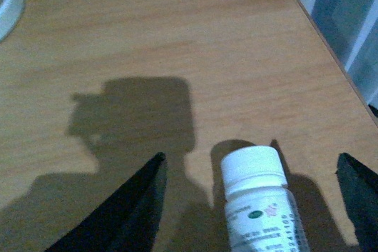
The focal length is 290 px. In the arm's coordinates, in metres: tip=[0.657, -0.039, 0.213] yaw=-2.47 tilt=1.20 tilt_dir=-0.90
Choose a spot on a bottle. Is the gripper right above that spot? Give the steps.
Bottle: at (259, 211)
Spot straight below the gripper: (245, 189)
Gap right in the picture ≈ 0.005 m
Gap up in the picture ≈ -0.009 m
Picture right, in the arm's axes = (cos(yaw), sin(yaw)) = (cos(-2.47), sin(-2.47)) = (-0.783, -0.622)
Picture up, in the arm's axes = (-sin(yaw), cos(yaw)) = (0.622, -0.783)
Move = gap right × picture right + gap up × picture up = 0.005 × (-0.783, -0.622) + (-0.009) × (0.622, -0.783) = (-0.010, 0.004) m
Target = tip + move = (0.657, -0.039) + (-0.010, 0.004) = (0.647, -0.035) m
Distance to move = √((-0.010)² + 0.004²) = 0.011 m
Lined up (within 0.02 m)? 0.011 < 0.02, so yes
